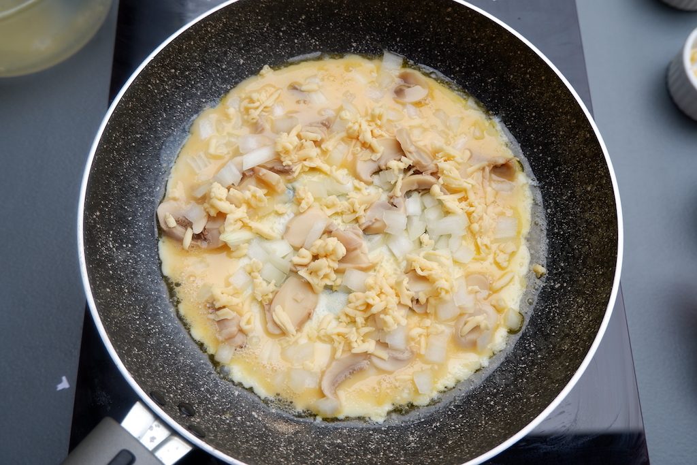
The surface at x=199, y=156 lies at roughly 350 millimetres from the camera.
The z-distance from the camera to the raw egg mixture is 327 millimetres.
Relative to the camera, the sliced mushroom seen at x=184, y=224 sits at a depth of 335 millimetres.
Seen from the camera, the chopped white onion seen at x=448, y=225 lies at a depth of 337 millimetres.
